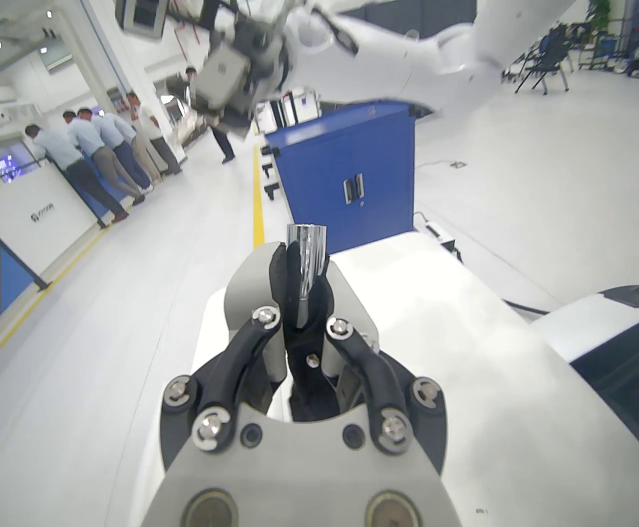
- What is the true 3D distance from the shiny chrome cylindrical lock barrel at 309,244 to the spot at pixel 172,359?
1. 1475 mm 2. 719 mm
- 1.
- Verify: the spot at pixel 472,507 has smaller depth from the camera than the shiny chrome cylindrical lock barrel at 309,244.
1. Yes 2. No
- 2.
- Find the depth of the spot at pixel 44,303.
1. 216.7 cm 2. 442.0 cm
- 1.
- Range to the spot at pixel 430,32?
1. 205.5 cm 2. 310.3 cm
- 2.
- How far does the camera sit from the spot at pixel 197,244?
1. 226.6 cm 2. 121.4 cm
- 1.
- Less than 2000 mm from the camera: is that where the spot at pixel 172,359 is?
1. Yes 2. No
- 1.
